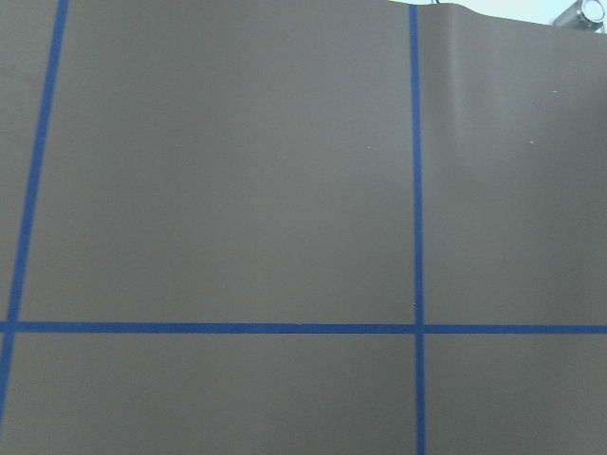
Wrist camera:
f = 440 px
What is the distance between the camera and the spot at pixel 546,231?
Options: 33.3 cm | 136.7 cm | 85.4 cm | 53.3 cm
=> 53.3 cm
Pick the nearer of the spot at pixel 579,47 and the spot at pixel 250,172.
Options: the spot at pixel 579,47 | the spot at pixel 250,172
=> the spot at pixel 250,172
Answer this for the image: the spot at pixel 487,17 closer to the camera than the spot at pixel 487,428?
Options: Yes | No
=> No
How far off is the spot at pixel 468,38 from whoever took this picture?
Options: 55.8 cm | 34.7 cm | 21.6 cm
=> 55.8 cm
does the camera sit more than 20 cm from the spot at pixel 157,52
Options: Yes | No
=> Yes
